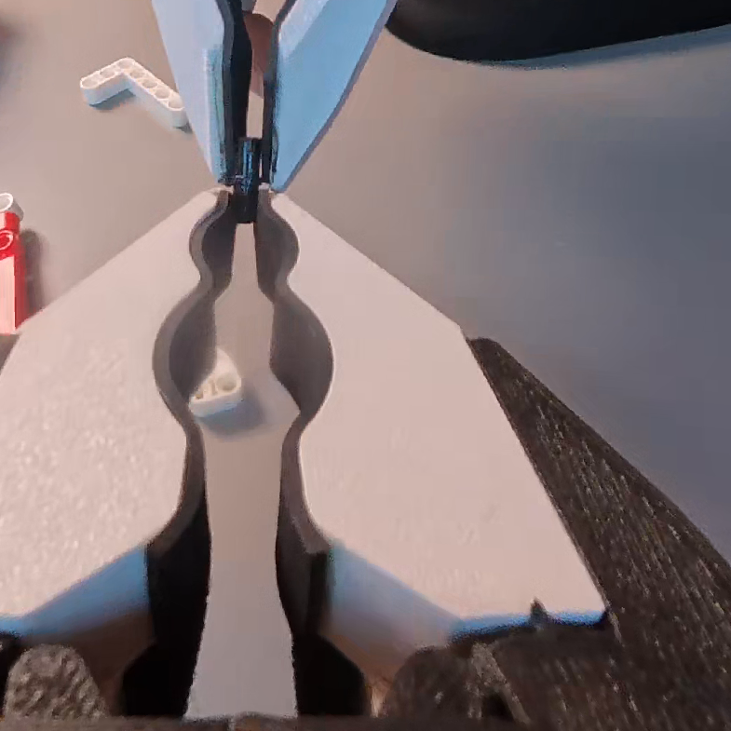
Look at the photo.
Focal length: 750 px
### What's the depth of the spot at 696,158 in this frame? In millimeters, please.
Approximately 269 mm.

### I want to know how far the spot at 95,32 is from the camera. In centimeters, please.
Roughly 28.3 cm from the viewpoint.

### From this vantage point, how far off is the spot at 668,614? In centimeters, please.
I'd say 7.3 cm.

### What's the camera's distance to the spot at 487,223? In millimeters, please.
Maybe 246 mm.

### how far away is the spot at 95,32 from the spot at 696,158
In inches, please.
Estimated: 9.1 in.

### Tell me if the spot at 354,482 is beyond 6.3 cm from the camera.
Yep.

